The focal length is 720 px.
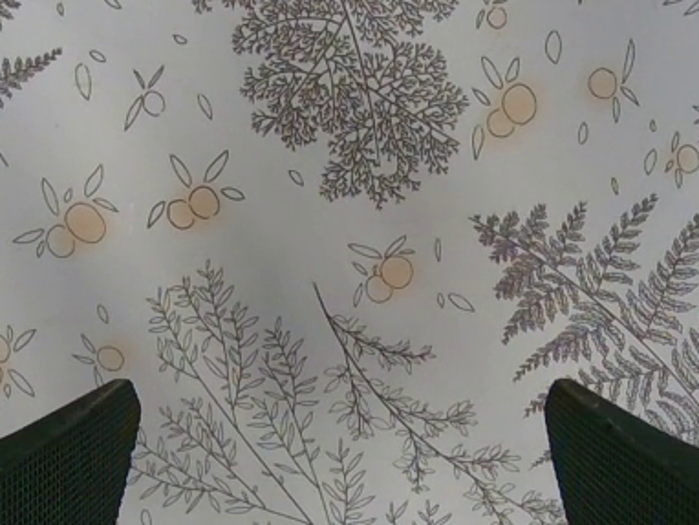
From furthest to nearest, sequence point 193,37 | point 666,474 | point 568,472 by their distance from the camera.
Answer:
point 193,37 → point 568,472 → point 666,474

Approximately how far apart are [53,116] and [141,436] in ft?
0.34

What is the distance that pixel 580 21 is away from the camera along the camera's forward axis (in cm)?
20.3

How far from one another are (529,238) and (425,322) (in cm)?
4.0

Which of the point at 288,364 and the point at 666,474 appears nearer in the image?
the point at 666,474

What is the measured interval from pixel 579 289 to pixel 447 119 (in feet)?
0.21

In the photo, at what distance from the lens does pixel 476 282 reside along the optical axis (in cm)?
21.8

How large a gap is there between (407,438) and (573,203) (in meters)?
0.09

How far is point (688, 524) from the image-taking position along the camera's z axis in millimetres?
85

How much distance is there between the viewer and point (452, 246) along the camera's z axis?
0.22 m

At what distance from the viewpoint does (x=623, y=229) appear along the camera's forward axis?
214 mm

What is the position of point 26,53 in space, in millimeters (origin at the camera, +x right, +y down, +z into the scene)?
(-92, -59, 207)

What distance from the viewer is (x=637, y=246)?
0.707 feet

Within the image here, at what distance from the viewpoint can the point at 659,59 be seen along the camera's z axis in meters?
0.20

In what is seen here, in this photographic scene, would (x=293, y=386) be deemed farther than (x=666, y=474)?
Yes

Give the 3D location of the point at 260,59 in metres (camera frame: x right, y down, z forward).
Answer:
(-0.025, -0.057, 0.206)

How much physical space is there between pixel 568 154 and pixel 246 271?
101mm

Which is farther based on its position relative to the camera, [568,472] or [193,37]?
[193,37]

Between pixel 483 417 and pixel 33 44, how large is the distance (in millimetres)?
174

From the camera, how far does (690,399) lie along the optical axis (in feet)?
0.74

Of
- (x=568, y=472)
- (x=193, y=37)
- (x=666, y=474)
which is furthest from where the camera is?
(x=193, y=37)

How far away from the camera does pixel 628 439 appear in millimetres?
106

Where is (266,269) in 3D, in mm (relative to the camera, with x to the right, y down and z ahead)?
(-25, 2, 218)
